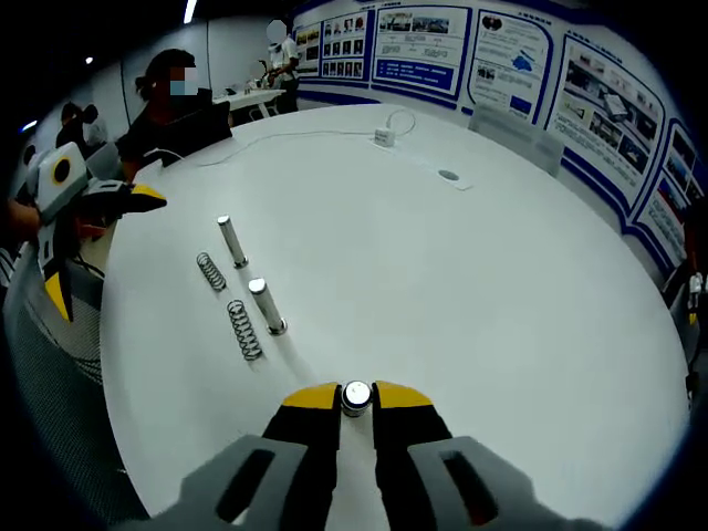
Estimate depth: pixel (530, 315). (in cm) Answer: 19.8
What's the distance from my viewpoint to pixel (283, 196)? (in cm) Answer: 30.3
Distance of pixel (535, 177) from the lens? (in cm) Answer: 50.9
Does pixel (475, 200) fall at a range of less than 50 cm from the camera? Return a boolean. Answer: True
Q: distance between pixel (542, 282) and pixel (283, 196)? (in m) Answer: 0.368
